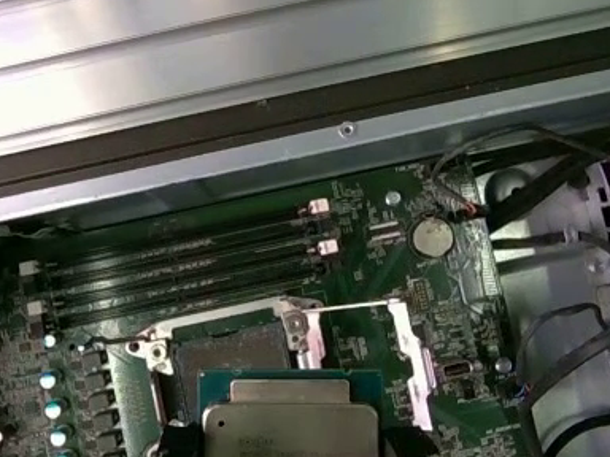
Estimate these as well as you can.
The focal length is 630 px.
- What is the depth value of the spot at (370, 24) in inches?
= 14.2
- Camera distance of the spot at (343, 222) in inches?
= 12.9
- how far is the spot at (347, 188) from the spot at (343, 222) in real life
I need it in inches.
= 0.7
